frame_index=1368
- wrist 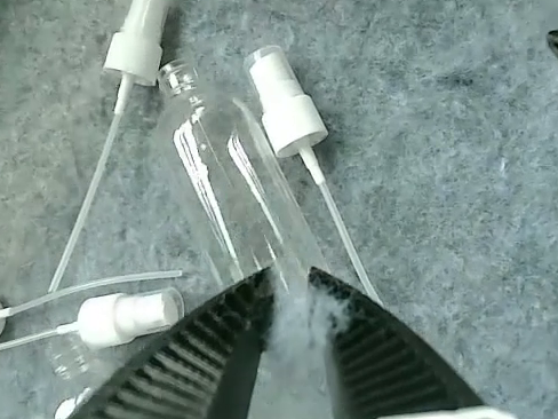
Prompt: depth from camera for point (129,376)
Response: 9.4 centimeters, roughly.

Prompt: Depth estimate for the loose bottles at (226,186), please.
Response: It's about 22.8 centimeters away.

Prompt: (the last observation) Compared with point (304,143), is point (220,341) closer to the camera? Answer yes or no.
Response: yes

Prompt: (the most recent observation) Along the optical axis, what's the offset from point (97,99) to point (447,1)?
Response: Depth difference is -4.9 centimeters.

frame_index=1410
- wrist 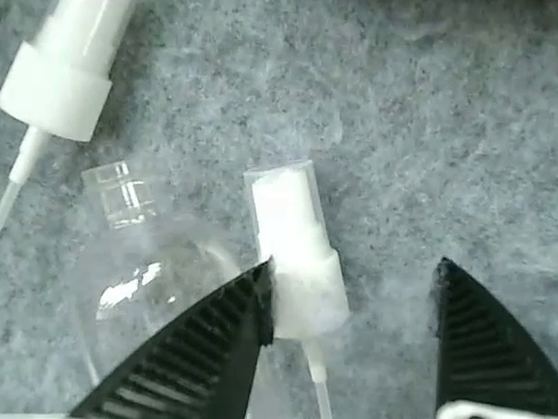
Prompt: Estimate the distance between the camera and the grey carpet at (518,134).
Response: Approximately 12.9 centimeters.

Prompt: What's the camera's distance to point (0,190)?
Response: Approximately 15.0 centimeters.

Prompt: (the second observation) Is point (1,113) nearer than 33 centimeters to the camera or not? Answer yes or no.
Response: yes

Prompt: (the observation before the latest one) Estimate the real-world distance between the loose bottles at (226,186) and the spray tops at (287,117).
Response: Approximately 4.6 centimeters.

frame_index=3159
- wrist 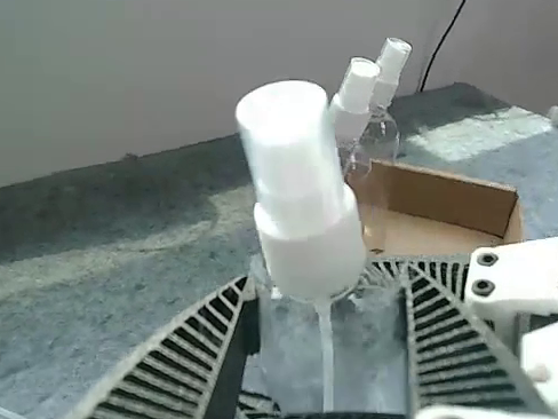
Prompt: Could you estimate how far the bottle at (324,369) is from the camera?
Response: Roughly 12.6 centimeters from the viewpoint.

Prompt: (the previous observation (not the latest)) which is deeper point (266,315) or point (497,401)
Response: The farther one is point (266,315).

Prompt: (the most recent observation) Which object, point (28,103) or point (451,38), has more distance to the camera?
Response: Point (451,38), by depth.

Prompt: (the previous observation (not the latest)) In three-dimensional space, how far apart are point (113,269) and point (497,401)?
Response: Roughly 10.8 centimeters in a straight line.

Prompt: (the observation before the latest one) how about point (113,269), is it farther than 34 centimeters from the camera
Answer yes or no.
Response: no

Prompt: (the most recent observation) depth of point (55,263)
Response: 41.4 centimeters or so.

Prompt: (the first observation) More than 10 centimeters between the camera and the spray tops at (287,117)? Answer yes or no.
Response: yes

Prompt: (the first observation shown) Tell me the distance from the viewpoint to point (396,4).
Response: Roughly 20.6 centimeters from the viewpoint.

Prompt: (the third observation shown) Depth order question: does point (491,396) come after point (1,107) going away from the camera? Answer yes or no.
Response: no

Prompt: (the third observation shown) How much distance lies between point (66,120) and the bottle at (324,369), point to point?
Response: roughly 48.1 centimeters

